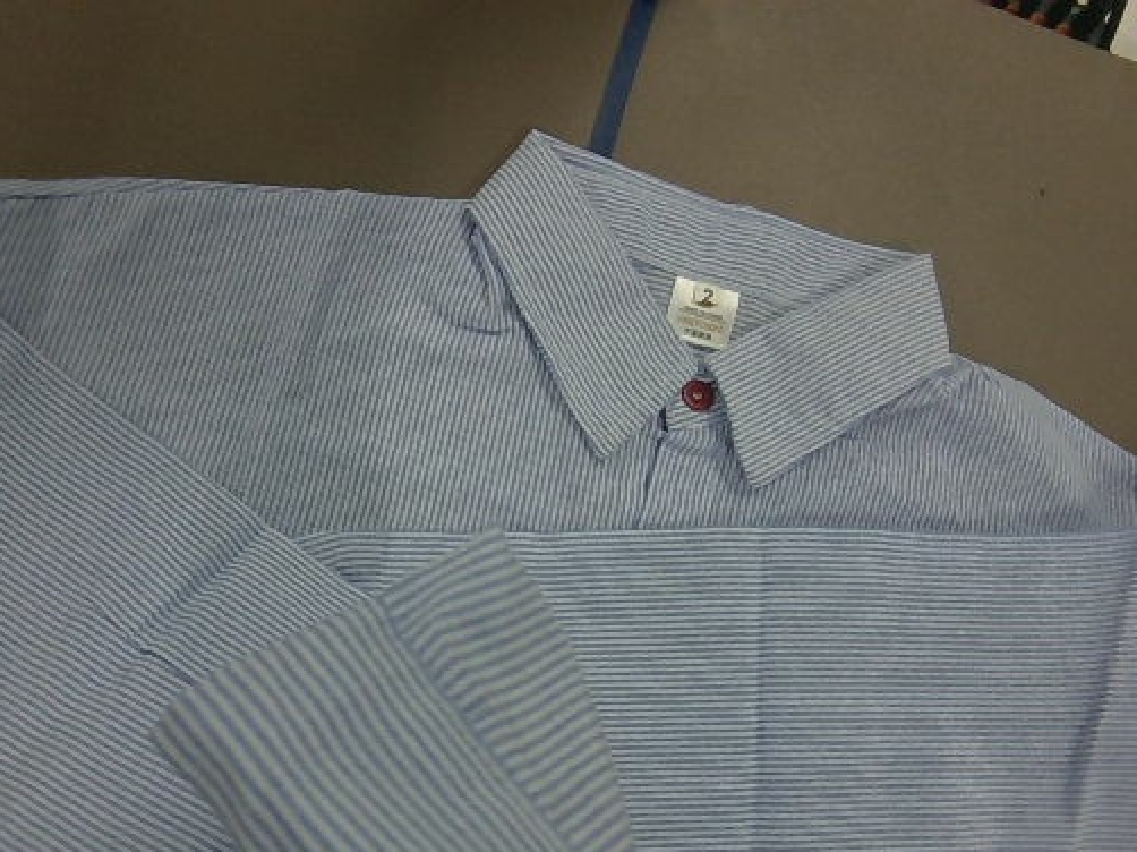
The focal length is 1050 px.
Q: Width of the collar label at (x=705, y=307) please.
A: 2.4 cm
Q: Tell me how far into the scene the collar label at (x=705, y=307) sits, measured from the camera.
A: 40.3 cm
